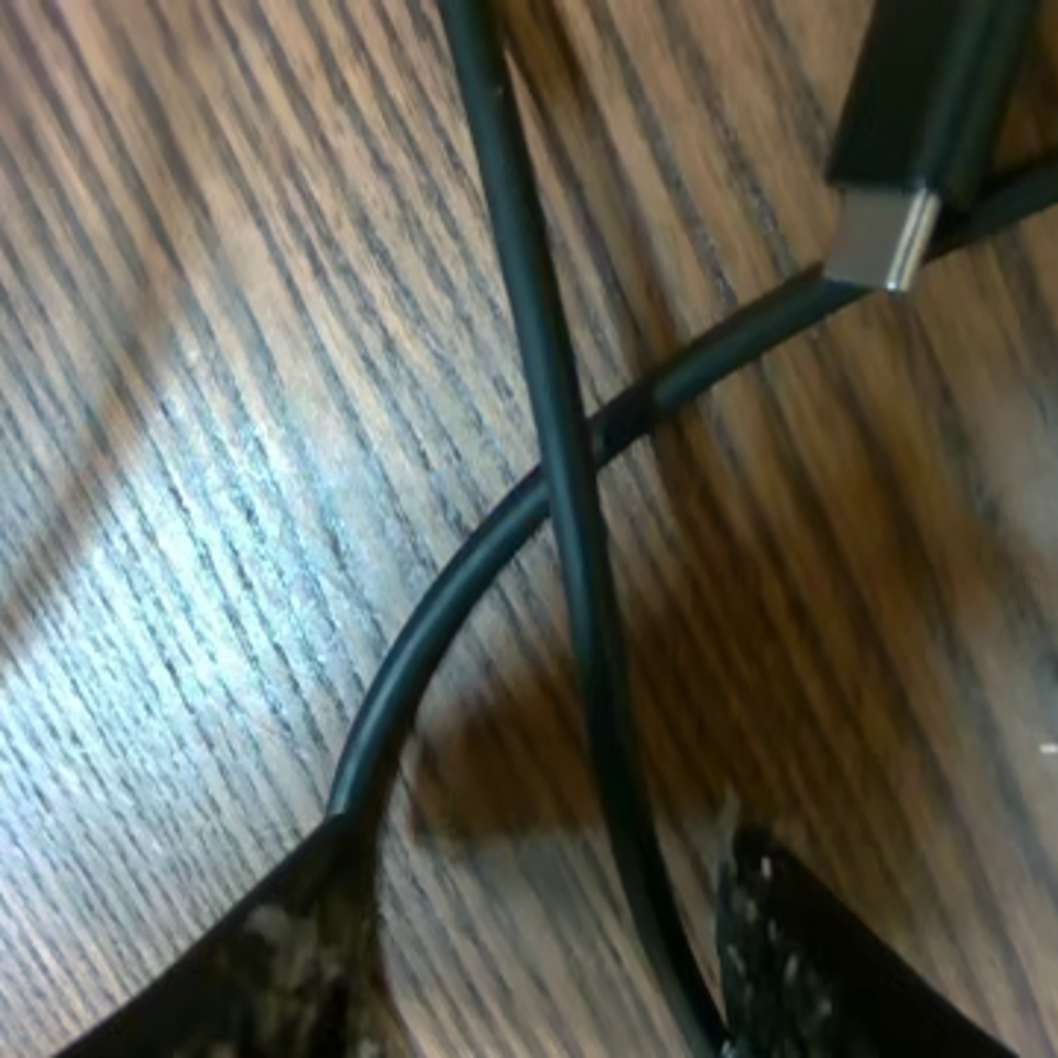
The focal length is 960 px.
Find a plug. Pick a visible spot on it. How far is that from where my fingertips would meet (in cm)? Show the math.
Where the fingertips would meet: pixel (542, 869), depth ≈ 9.5 cm
Plug: pixel (944, 45), depth ≈ 6.6 cm
Forward = object depth - fingertip depth = 6.6 - 9.5 = -2.9 cm
Right of the fingertips ≈ 2.8 cm
Down from the fingertips ≈ -6.8 cm
Straight-line distance = sqrt(forward^2 + right^2 + down^2) = sqrt((-2.9)^2 + 2.8^2 + (-6.8)^2) = 7.9 cm
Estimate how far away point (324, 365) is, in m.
0.091
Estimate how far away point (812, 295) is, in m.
0.079
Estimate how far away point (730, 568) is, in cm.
8.8
